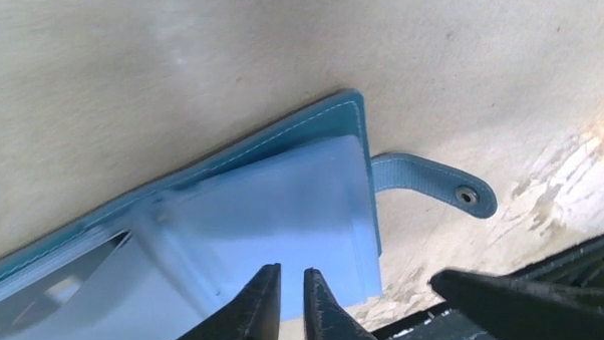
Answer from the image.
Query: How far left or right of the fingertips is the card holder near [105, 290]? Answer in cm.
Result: 6.2 centimeters left
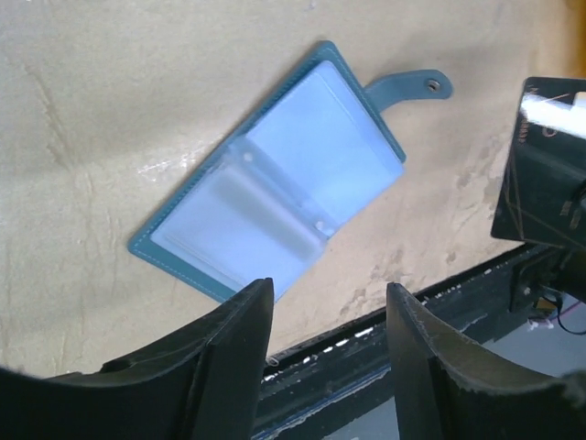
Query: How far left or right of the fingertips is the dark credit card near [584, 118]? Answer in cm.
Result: 11.2 centimeters right
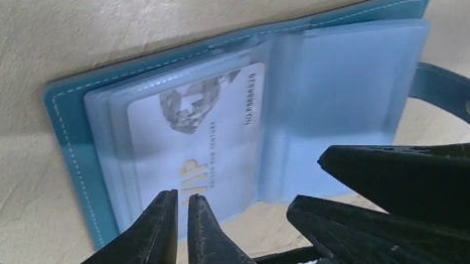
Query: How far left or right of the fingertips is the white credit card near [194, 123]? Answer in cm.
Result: 0.4 centimeters right
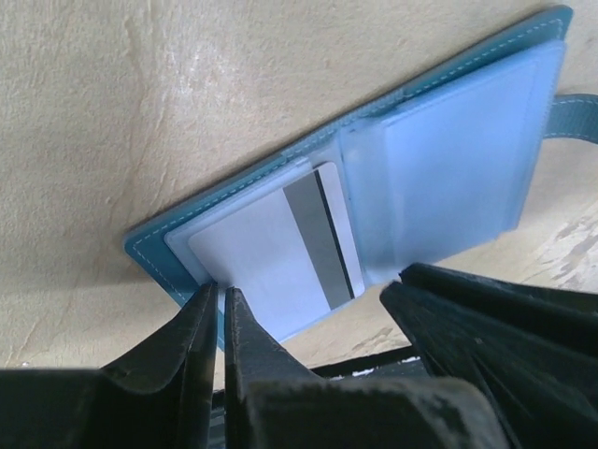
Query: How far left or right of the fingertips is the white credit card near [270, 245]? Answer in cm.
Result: 1.8 centimeters right
